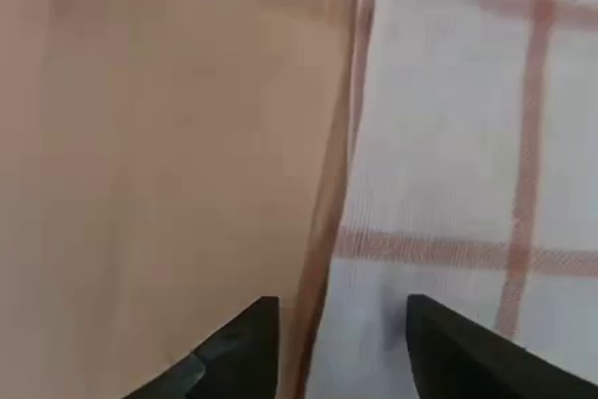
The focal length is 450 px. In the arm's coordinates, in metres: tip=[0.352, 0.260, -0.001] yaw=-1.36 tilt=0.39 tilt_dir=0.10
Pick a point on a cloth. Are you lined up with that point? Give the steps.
Cloth: pixel (542, 207)
Spot straight below the gripper: (344, 321)
Gap right in the image ≈ 0.054 m
Gap up in the image ≈ 0.030 m
Image right, in the arm's axes = (cos(yaw), sin(yaw)) = (cos(-1.36), sin(-1.36)) = (0.209, -0.978)
Image up, in the arm's axes = (-sin(yaw), cos(yaw)) = (0.978, 0.209)
Move = gap right · image right + gap up · image up = 0.054 · (0.209, -0.978) + 0.030 · (0.978, 0.209) = (0.041, -0.047) m
New position = tip + move = (0.352, 0.260) + (0.041, -0.047) = (0.393, 0.213) m
Length of the move = √(0.041² + (-0.047)²) = 0.062 m
Lined up (within 0.02 m)? 0.062 ≥ 0.02, so no
